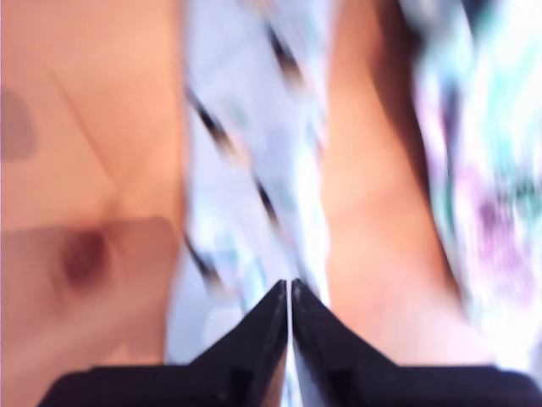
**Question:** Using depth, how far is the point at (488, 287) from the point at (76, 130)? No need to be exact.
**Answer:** Approx. 22 centimeters.

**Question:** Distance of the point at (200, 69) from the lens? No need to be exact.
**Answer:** Approx. 15 centimeters.

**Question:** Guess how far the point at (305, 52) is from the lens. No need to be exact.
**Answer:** Approx. 16 centimeters.

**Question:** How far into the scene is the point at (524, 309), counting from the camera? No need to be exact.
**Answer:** Approx. 24 centimeters.

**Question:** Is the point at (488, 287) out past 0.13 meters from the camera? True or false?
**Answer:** True.

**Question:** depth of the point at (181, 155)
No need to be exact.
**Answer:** Approx. 15 centimeters.

